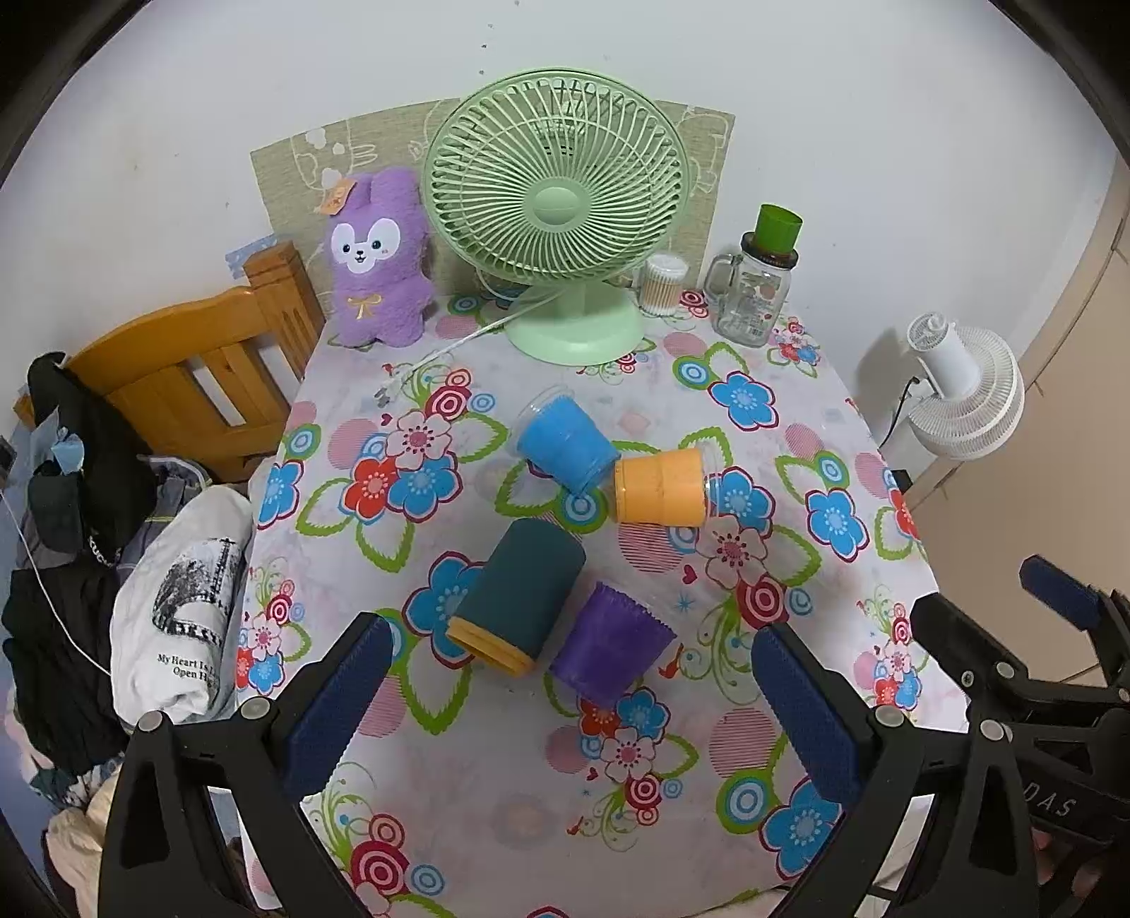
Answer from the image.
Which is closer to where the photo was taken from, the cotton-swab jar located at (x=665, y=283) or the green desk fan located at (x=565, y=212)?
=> the green desk fan
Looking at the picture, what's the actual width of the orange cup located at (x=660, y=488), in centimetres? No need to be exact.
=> 7 cm
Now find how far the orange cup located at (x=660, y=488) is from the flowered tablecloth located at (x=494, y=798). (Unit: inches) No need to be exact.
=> 11 in
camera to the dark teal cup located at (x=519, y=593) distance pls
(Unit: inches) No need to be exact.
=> 12 in
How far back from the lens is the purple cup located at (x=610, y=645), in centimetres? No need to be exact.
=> 27 cm
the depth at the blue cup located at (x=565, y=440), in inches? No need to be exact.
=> 14 in
